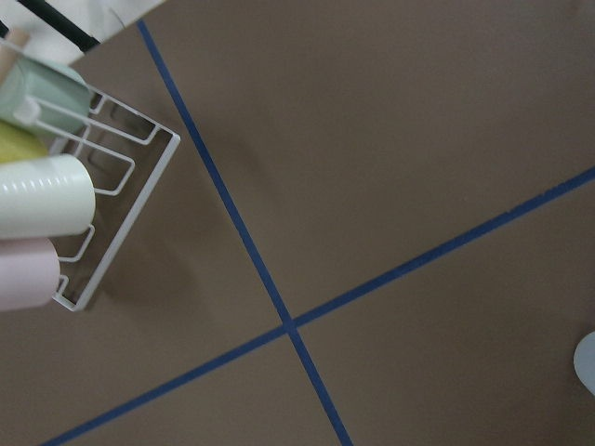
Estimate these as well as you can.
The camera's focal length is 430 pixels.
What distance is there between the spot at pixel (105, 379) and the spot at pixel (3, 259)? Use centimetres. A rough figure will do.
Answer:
~18cm
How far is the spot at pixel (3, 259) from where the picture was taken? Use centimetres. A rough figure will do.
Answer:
~35cm
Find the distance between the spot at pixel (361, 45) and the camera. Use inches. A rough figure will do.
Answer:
~17in
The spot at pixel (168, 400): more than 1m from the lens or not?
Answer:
no
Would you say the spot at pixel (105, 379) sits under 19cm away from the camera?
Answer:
no
